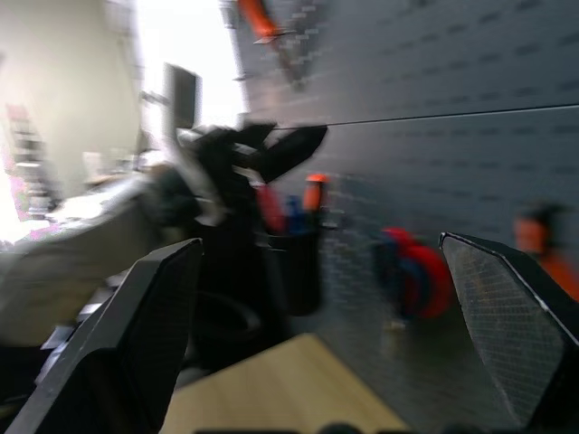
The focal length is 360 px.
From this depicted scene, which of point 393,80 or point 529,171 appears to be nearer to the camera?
point 529,171

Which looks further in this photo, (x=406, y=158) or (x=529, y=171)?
(x=406, y=158)

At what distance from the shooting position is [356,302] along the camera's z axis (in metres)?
0.50

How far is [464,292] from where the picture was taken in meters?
0.10

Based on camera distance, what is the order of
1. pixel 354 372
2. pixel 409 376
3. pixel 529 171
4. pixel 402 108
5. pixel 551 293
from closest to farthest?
pixel 551 293 < pixel 529 171 < pixel 402 108 < pixel 409 376 < pixel 354 372

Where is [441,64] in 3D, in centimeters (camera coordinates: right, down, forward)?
(12.2, -12.0, 27.7)

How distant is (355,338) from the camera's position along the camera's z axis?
1.745 ft

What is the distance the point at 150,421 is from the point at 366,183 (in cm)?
35.8

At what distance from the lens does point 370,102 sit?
14.22 inches

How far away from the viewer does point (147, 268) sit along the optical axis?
0.260 feet

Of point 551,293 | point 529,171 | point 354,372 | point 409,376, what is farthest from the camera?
point 354,372

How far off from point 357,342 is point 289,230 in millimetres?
227

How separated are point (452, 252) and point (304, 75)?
41.6 cm

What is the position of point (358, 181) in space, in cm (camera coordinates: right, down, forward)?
(8.4, -4.2, 41.3)

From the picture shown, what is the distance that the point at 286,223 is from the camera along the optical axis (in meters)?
0.43

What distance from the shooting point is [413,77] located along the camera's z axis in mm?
304

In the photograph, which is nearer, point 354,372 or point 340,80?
point 340,80

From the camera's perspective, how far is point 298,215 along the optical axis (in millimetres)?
435

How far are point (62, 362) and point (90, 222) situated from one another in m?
0.20

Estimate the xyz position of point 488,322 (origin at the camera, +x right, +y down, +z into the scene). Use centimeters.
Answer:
(4.8, 2.5, 8.3)

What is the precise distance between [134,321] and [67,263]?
8.14 inches

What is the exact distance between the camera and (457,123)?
10.84 inches

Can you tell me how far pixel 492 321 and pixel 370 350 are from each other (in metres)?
0.45
